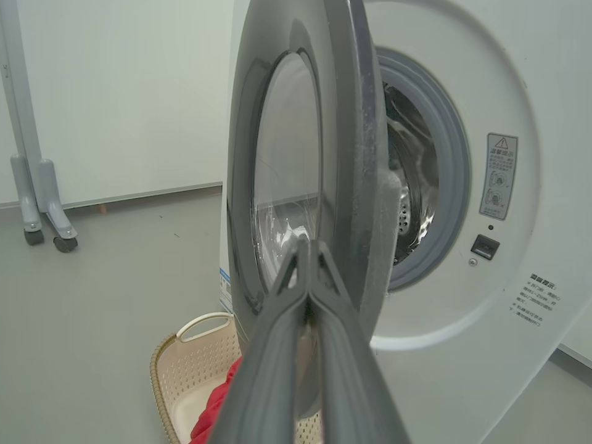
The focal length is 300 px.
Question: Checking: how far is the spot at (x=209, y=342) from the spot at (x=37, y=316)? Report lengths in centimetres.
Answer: 49 centimetres.

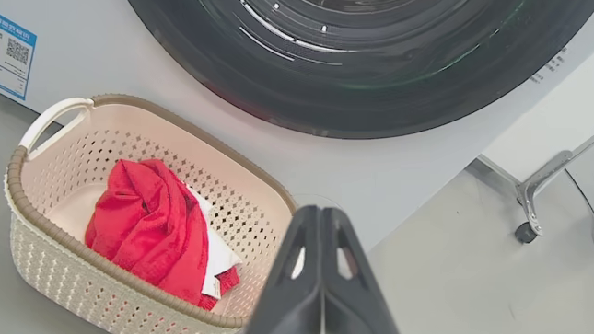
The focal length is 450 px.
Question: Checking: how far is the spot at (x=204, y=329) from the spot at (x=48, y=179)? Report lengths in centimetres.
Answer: 21 centimetres.

